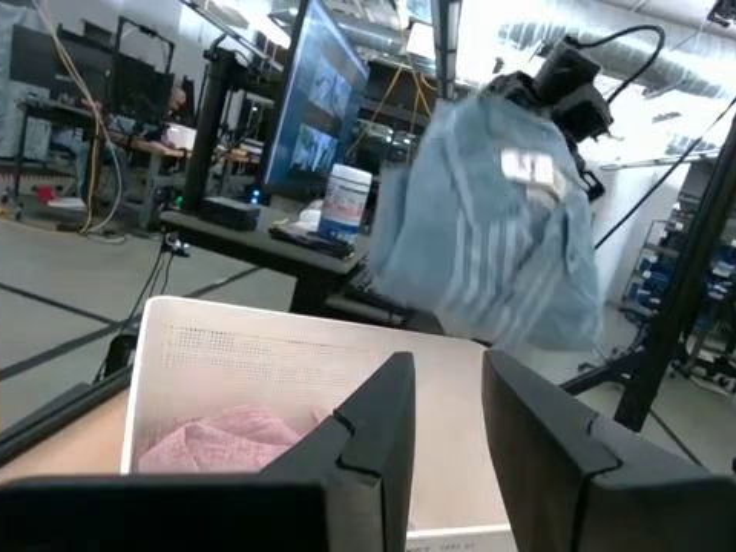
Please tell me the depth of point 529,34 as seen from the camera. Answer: 4.67m
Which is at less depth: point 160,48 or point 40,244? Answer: point 40,244
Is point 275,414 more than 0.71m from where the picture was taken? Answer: nope
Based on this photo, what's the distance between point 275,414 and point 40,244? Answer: 4.16m
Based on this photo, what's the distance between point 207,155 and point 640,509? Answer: 1.30m
